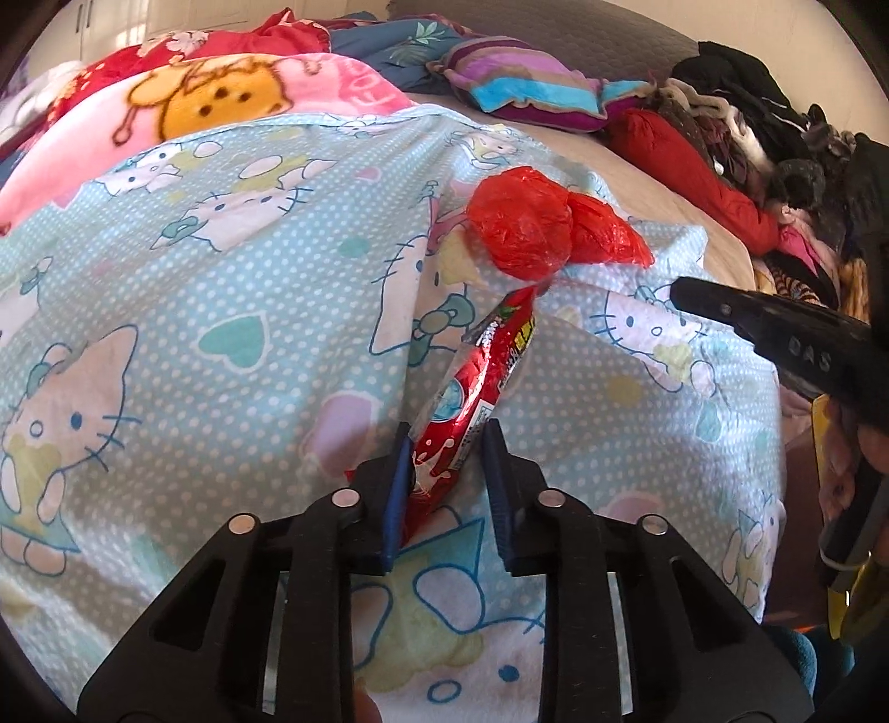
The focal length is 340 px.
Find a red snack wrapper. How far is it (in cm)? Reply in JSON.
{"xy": [473, 401], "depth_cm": 11.4}
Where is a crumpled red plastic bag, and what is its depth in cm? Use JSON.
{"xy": [548, 224], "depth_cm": 17.1}
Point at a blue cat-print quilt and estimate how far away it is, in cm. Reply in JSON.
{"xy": [221, 311], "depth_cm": 12.6}
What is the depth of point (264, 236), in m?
0.152
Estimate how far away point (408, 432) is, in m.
0.110
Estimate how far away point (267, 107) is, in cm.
26.5
